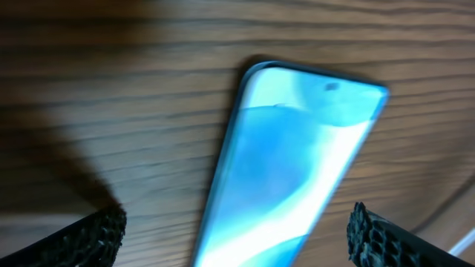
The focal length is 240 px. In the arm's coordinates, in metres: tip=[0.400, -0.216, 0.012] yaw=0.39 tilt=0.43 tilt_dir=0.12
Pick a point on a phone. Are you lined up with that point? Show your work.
Phone: at (307, 110)
Spot straight below the gripper: (223, 194)
Error right in the picture ≈ 0.037 m
Error up in the picture ≈ 0.035 m
Picture right, in the arm's axes = (cos(yaw), sin(yaw)) = (cos(0.39), sin(0.39)) = (0.925, 0.380)
Picture up, in the arm's axes = (-sin(yaw), cos(yaw)) = (-0.380, 0.925)
Move = error right * picture right + error up * picture up = 0.037 * (0.925, 0.380) + 0.035 * (-0.380, 0.925) = (0.021, 0.046) m
Target = tip + move = (0.400, -0.216) + (0.021, 0.046) = (0.421, -0.170) m
Distance to move = sqrt(0.021^2 + 0.046^2) = 0.051 m
Lined up (within 0.02 m)? 0.051 >= 0.02, so no
